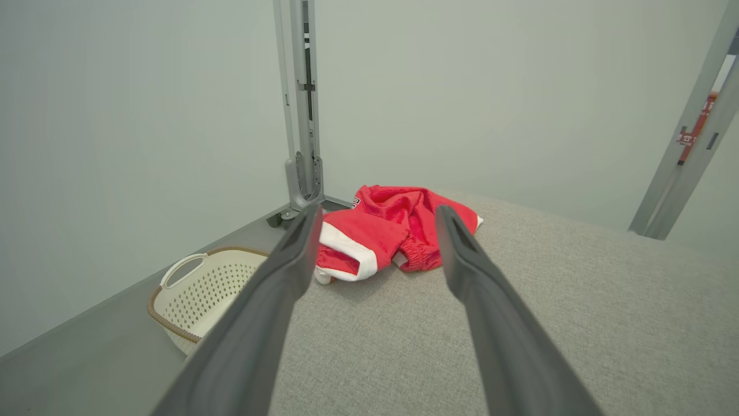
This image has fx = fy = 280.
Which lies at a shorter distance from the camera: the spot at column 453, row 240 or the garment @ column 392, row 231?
the spot at column 453, row 240
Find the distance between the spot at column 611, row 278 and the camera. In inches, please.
12.6 inches
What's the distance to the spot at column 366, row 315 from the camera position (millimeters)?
284 millimeters
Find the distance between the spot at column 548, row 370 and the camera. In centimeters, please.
5.1 centimeters
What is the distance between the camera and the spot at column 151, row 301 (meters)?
0.537 meters
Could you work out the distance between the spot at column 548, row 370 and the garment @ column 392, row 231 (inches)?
11.4 inches
